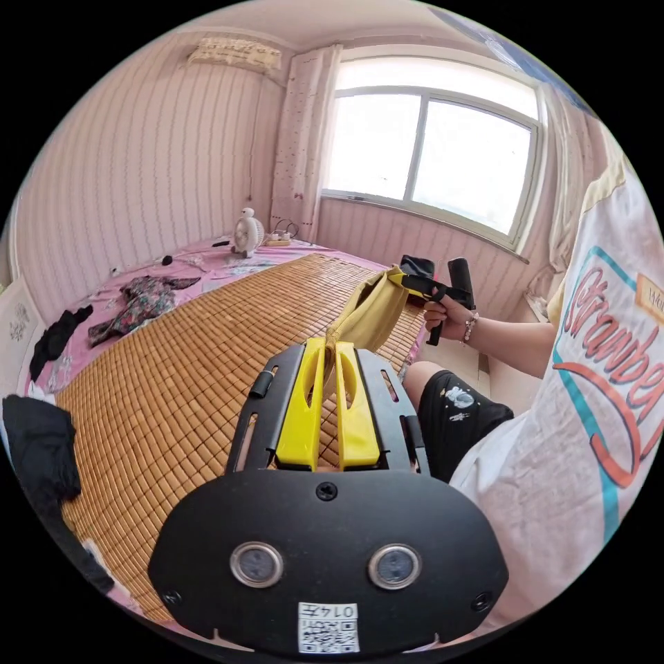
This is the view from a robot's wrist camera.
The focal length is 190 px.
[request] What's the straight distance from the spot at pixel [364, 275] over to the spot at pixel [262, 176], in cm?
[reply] 179.4cm
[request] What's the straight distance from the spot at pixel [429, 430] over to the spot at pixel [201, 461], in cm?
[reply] 50.4cm
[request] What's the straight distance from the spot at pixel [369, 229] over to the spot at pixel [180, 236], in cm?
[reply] 179.1cm
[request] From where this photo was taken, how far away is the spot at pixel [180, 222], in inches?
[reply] 48.3in
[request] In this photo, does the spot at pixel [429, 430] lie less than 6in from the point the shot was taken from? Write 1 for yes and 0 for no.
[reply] 0
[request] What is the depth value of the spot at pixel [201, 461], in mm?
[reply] 293mm
